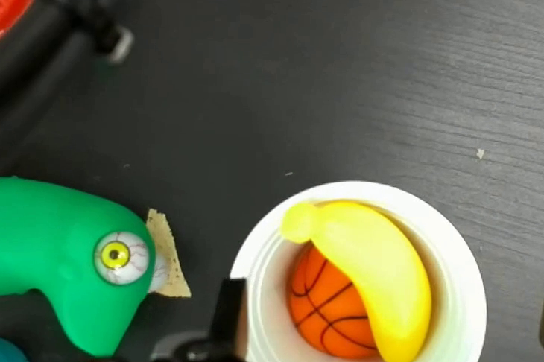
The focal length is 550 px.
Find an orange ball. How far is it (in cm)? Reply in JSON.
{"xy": [324, 310], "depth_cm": 25.3}
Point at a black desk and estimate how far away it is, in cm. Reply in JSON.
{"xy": [419, 94], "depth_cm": 32.0}
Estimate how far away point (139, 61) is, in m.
0.337
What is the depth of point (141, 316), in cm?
33.7
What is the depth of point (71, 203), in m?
0.290
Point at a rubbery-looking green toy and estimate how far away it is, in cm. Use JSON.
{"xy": [32, 243], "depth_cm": 27.8}
